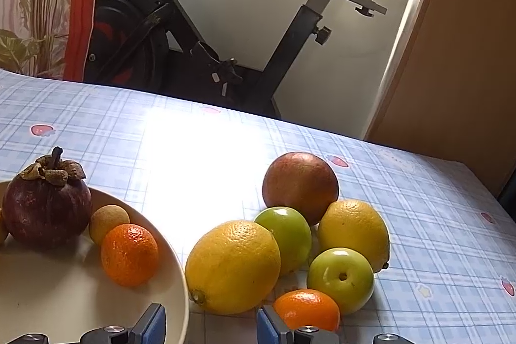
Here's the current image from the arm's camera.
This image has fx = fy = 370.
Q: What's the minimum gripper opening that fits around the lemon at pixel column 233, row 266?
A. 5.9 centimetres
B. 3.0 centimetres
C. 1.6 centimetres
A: A
